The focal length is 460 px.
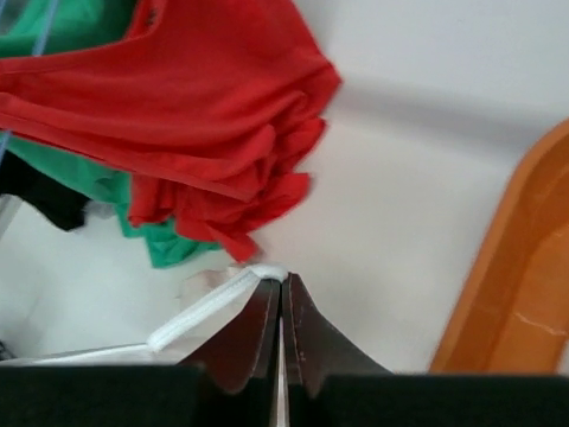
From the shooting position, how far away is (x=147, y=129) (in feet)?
1.183

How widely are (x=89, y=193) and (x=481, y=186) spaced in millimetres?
398

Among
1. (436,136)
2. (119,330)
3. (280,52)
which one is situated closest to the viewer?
(436,136)

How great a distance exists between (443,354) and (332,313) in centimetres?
21.4

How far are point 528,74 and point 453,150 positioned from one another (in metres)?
0.106

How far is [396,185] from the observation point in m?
0.477

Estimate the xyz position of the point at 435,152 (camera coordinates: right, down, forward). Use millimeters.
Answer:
(154, -62, 473)

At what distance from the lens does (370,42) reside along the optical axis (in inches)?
22.04

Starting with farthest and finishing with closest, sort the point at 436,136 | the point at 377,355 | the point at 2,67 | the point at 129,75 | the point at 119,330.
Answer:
the point at 119,330, the point at 436,136, the point at 377,355, the point at 129,75, the point at 2,67

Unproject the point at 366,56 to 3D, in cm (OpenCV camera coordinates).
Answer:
(9.7, -18.6, 55.4)

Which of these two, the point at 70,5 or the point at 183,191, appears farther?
the point at 183,191

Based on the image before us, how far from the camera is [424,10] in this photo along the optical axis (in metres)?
0.544

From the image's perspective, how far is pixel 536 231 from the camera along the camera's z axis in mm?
341

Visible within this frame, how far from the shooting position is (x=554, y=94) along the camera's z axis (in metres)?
0.446

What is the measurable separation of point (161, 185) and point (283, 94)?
0.543ft

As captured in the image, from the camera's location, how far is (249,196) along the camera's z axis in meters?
0.461

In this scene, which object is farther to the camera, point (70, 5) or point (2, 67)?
point (70, 5)

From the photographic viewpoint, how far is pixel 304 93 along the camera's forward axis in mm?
523

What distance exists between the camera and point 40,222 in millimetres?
692

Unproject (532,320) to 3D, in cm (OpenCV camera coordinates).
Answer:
(19.9, 8.6, 36.5)

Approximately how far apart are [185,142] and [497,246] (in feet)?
0.844

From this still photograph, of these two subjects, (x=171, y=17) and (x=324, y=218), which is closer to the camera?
(x=171, y=17)

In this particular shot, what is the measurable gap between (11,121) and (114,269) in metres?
0.344
